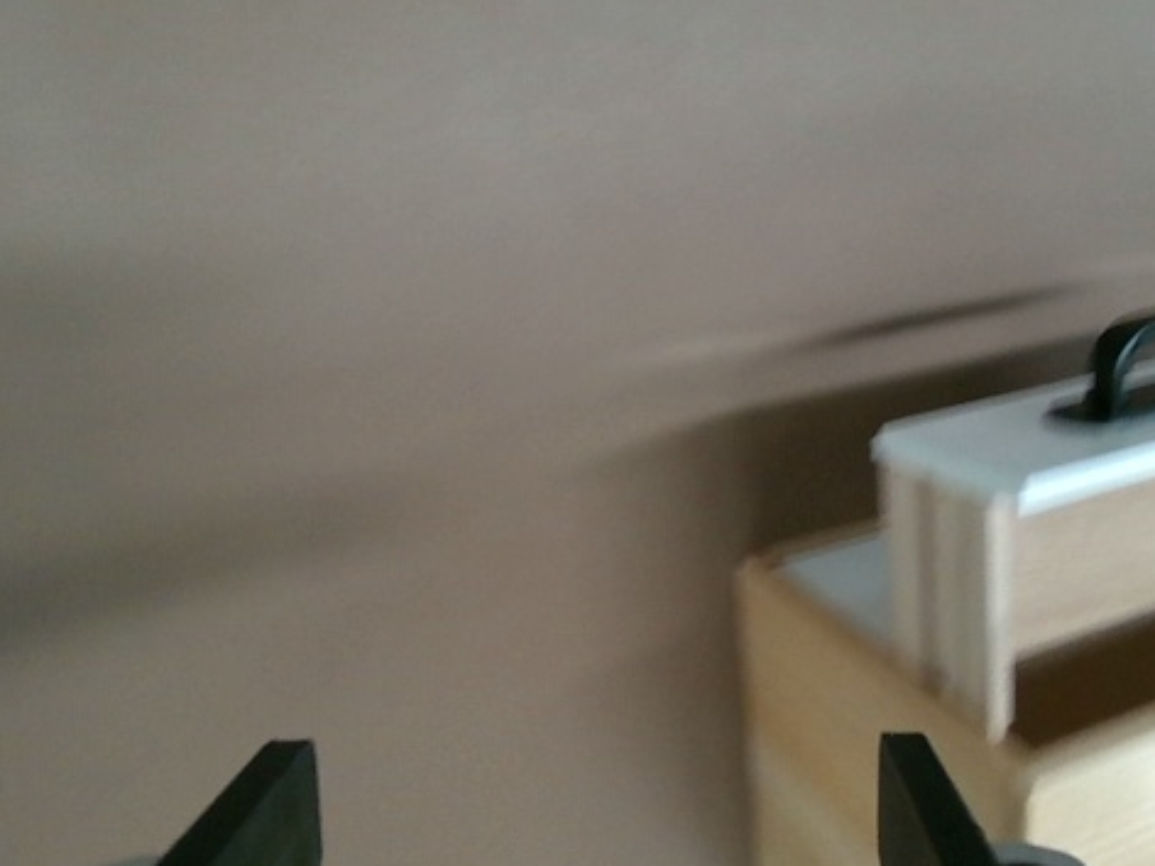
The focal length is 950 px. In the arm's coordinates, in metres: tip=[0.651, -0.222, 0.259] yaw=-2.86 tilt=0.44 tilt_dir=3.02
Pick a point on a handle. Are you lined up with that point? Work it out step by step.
Handle: pixel (1114, 348)
Going straight down, the gripper lands at: (390, 401)
Gap right in the image ≈ 0.255 m
Gap up in the image ≈ 0.024 m
Image right, in the arm's axes = (cos(yaw), sin(yaw)) = (cos(-2.86), sin(-2.86)) = (-0.961, -0.278)
Image up, in the arm's axes = (-sin(yaw), cos(yaw)) = (0.278, -0.961)
Move = gap right · image right + gap up · image up = 0.255 · (-0.961, -0.278) + 0.024 · (0.278, -0.961) = (-0.238, -0.094) m
Goal = tip + move = (0.651, -0.222) + (-0.238, -0.094) = (0.413, -0.316) m
Distance to move = √((-0.238)² + (-0.094)²) = 0.256 m
Lined up (within 0.02 m)? 0.256 ≥ 0.02, so no
